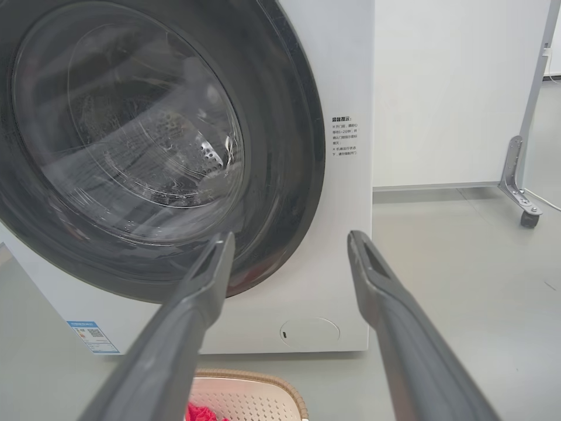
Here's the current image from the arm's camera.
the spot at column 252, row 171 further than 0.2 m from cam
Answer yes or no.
yes

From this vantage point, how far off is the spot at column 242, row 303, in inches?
about 20.4 in

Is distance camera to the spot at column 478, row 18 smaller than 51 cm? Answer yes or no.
no

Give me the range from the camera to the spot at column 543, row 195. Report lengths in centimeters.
about 98.4 cm

